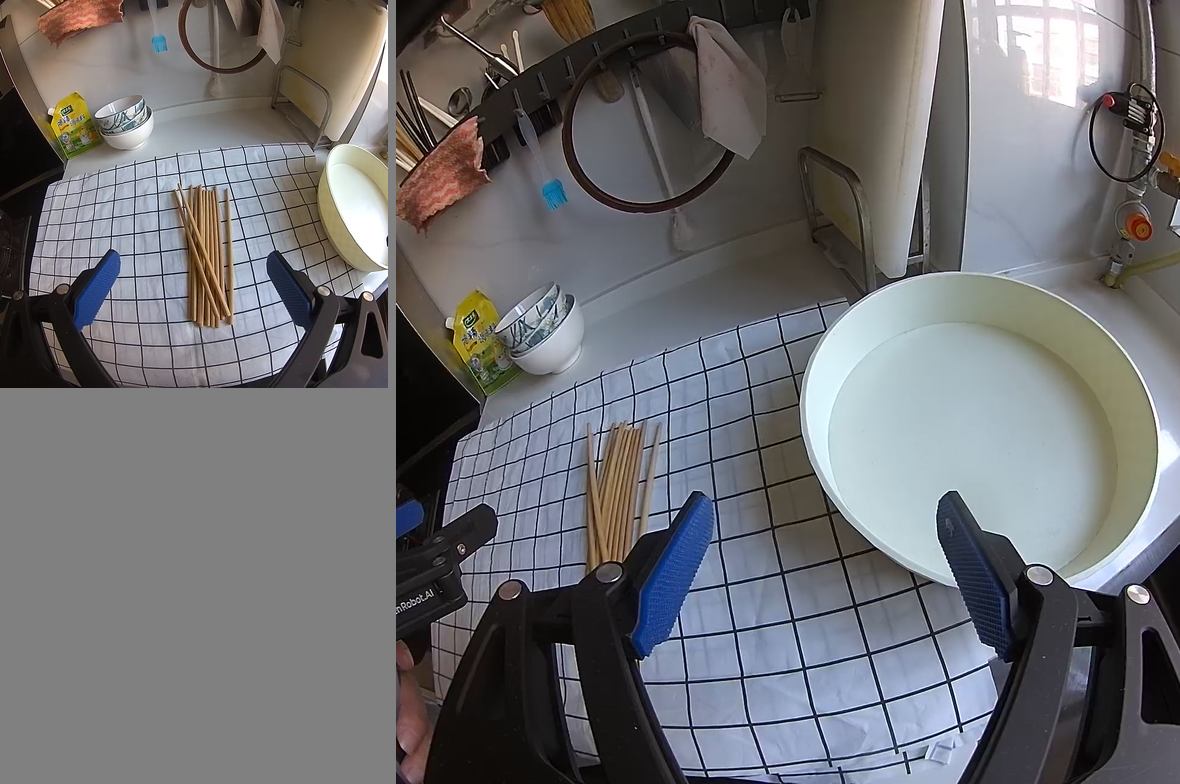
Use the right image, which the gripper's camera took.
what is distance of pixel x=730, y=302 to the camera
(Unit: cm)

Roughly 50.1cm.

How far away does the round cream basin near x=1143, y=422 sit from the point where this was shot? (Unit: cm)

Roughly 19.2cm.

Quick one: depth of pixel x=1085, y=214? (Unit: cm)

Roughly 32.4cm.

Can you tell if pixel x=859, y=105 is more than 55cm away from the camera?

No.

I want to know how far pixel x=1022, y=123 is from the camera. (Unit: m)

Roughly 0.233m.

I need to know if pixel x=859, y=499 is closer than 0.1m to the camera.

No.

